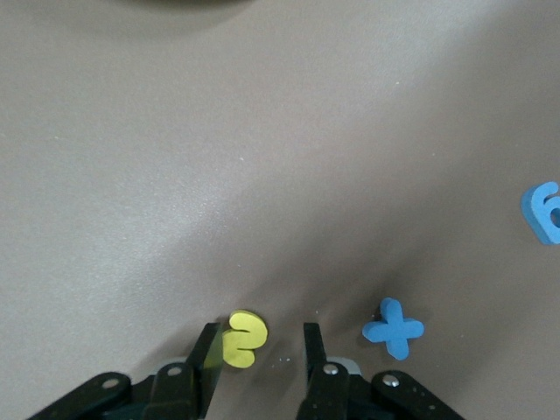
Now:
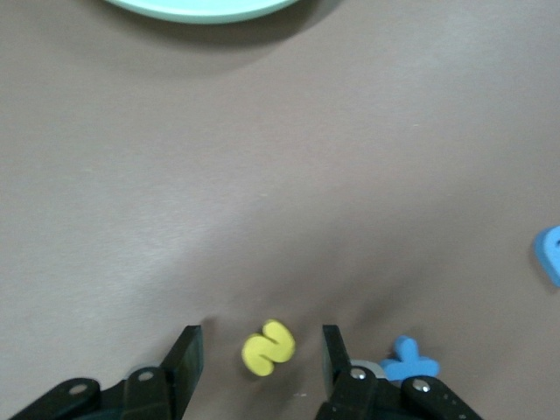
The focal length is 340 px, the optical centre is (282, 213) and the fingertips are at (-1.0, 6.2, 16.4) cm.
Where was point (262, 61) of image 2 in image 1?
[234, 20]
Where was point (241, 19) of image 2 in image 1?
out of view
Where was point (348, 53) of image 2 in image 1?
[325, 10]
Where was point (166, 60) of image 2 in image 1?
[133, 21]
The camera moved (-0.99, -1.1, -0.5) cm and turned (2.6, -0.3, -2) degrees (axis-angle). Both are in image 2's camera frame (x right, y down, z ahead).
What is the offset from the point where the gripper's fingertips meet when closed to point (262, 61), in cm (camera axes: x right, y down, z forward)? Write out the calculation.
Match in image 1: (234, 20)
Lens distortion: small, but there's too little parallax to triangulate reliably
Depth by eye ≈ 19.2 cm
Right of the camera = (x − centre x) × depth ÷ focal length = (262 − 282) × 19.2 ÷ 340 = -1.1 cm
Down from the camera = (y − centre y) × depth ÷ focal length = (61 − 213) × 19.2 ÷ 340 = -8.6 cm
From the fingertips = (right, down, depth) − fingertips = (-1.1, -8.6, 19.2) − (-1.0, 6.2, 16.4) = (-0.1, -14.8, 2.8) cm
Is that point where the fingertips would close? no
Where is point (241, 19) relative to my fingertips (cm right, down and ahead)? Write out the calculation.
Match in image 1: out of view, so can't triangulate
Depth by eye ≈ 17.7 cm
Right of the camera = (x − centre x) × depth ÷ focal length = (241 − 282) × 17.7 ÷ 340 = -2.1 cm
Down from the camera = (y − centre y) × depth ÷ focal length = (19 − 213) × 17.7 ÷ 340 = -10.1 cm
From the fingertips = (right, down, depth) − fingertips = (-2.1, -10.1, 17.7) − (-1.0, 6.2, 16.4) = (-1.1, -16.3, 1.3) cm
Is that point where the fingertips would close? no
